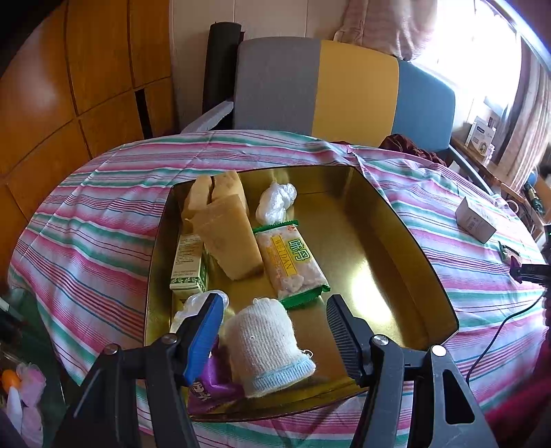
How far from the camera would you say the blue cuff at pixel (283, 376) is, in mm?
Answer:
Its depth is about 127 mm.
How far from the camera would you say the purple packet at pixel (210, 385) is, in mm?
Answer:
Its depth is about 125 mm.
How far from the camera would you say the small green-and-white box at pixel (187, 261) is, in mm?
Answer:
Its depth is about 204 mm.
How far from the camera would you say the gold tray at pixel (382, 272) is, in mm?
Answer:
Its depth is about 239 mm.
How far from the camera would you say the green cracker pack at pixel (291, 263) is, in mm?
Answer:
Its depth is about 217 mm.
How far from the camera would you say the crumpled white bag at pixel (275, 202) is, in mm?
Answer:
Its depth is about 268 mm.
